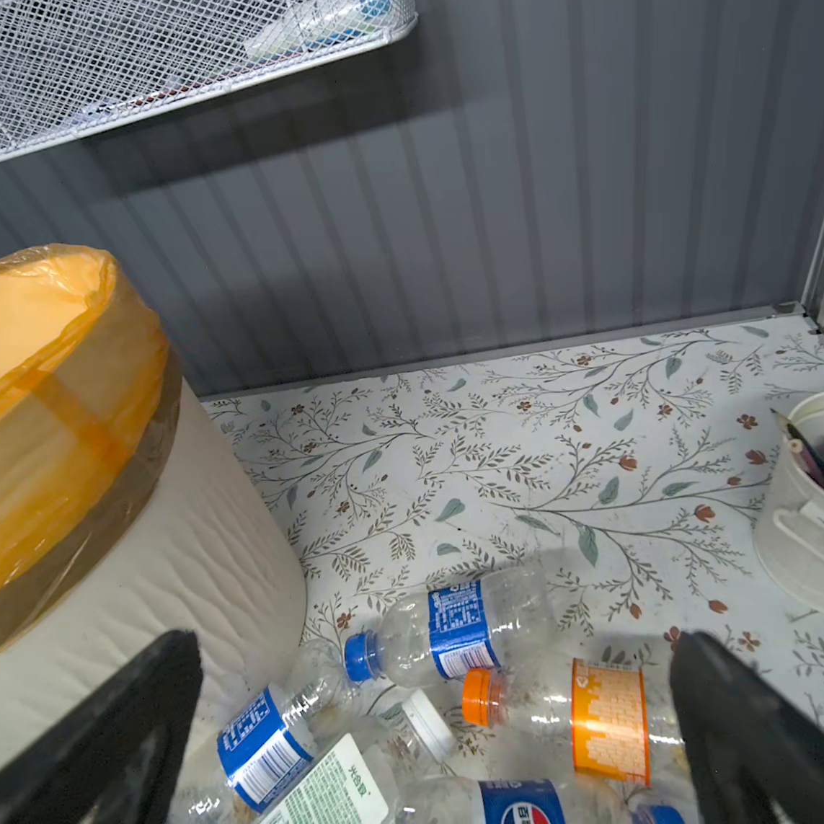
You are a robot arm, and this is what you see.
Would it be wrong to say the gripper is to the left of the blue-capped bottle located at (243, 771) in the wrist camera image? yes
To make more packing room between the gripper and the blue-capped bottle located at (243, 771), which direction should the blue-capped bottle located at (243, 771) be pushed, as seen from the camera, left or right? left
